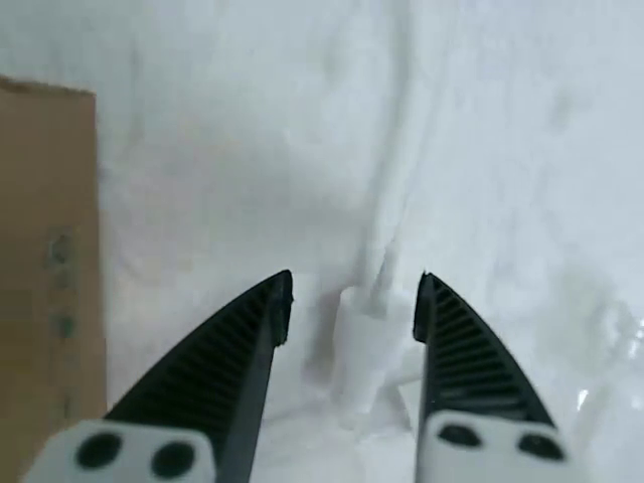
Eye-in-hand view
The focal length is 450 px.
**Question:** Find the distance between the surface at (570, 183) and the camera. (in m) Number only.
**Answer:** 0.154

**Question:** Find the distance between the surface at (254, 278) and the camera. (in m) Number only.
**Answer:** 0.160

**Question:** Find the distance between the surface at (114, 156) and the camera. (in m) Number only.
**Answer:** 0.152

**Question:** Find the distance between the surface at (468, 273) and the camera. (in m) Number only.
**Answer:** 0.160

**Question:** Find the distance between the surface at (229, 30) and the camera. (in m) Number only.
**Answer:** 0.146

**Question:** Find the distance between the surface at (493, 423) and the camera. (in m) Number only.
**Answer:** 0.080

